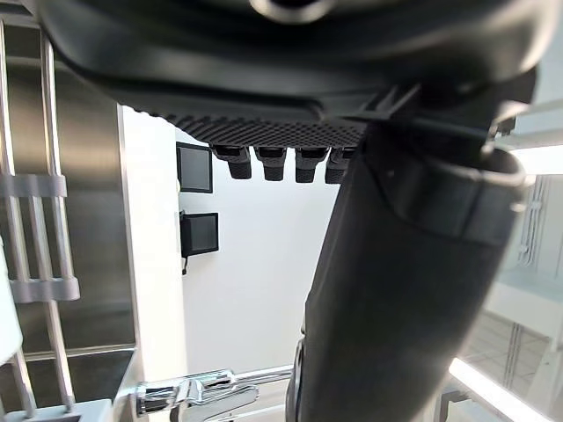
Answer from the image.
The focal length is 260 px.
Which is the more faraway one, the surface at (320, 383) or the surface at (34, 193)?
The surface at (34, 193)
how far away is the surface at (367, 390) from the camera in this shot
6.0cm
What's the camera depth reading for the surface at (376, 265)?
5.2cm
Which is further off, the surface at (472, 287) or the surface at (25, 63)?
The surface at (25, 63)
What's the distance from my viewpoint to the surface at (164, 395)?
36.7cm
